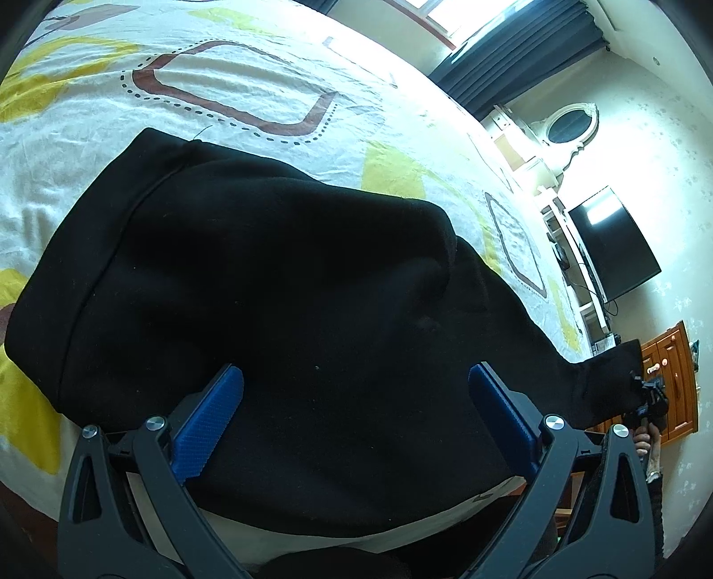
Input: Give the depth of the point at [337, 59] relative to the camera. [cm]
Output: 41.8 centimetres
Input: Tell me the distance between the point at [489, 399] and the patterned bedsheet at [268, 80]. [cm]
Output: 34.5 centimetres
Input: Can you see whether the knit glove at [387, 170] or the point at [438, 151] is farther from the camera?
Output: I don't see a knit glove.
